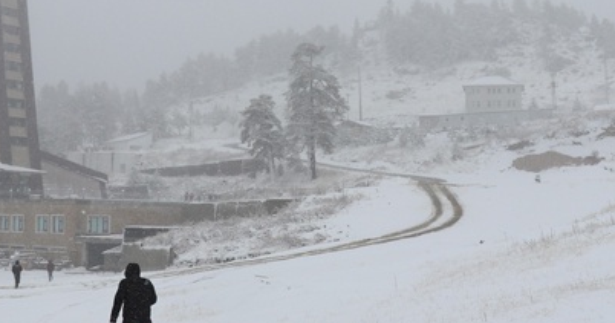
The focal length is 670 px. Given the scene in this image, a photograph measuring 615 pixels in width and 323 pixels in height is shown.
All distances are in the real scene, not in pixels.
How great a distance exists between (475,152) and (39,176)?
48.9 m

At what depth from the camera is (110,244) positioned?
166ft

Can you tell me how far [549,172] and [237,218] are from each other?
28.7m

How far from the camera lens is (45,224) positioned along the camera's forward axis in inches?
2198

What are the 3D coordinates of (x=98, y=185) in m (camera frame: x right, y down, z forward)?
(-24.76, 2.92, 80.29)

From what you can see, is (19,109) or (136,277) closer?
(136,277)

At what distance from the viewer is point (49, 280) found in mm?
41565

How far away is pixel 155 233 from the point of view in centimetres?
4684

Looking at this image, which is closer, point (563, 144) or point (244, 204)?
point (244, 204)

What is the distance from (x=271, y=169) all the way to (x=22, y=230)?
2430cm

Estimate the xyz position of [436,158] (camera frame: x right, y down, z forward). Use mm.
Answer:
(14134, -329, 73035)

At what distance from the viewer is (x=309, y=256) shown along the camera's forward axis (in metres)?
27.5

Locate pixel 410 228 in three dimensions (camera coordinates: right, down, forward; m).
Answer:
(5.24, 3.42, 33.84)

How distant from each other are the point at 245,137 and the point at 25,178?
24950mm

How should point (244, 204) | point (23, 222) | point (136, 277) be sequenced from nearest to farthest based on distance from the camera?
1. point (136, 277)
2. point (244, 204)
3. point (23, 222)

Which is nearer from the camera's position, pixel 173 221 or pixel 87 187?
pixel 173 221

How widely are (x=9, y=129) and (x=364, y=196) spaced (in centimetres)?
5156

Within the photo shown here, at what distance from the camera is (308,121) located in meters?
63.5

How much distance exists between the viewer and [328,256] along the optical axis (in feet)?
85.8

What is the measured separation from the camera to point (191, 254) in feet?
128

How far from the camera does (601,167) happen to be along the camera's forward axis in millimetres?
52784

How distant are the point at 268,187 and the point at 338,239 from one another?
32474 millimetres

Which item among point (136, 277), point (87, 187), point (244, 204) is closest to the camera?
point (136, 277)
